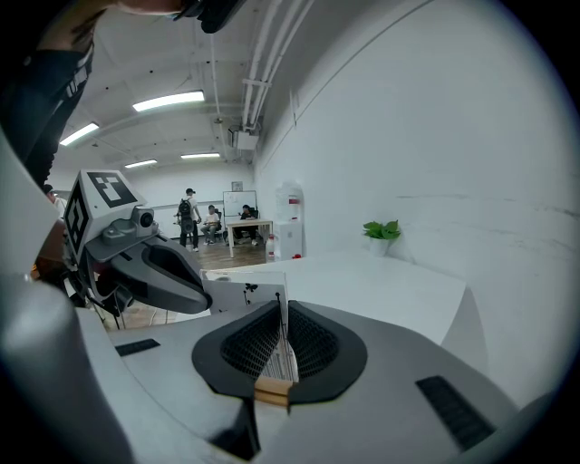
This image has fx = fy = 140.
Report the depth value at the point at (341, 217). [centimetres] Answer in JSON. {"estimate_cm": 87.7}
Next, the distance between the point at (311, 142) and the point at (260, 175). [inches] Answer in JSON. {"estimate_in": 100.5}
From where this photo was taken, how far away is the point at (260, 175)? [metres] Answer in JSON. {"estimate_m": 3.347}
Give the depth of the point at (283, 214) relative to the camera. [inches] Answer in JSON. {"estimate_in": 55.9}
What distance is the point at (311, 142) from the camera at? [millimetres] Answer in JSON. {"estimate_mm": 1074}
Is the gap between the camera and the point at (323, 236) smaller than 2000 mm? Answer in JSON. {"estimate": true}
